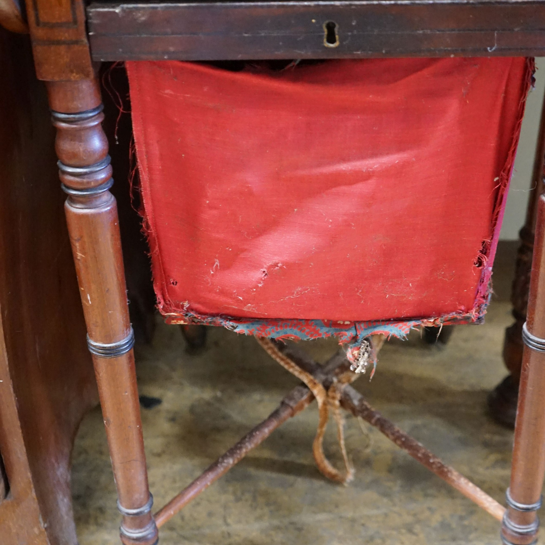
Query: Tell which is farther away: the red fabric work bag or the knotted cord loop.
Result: The knotted cord loop.
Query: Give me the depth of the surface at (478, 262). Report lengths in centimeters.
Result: Around 113.4 centimetres.
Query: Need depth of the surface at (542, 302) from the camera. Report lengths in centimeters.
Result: Around 107.9 centimetres.
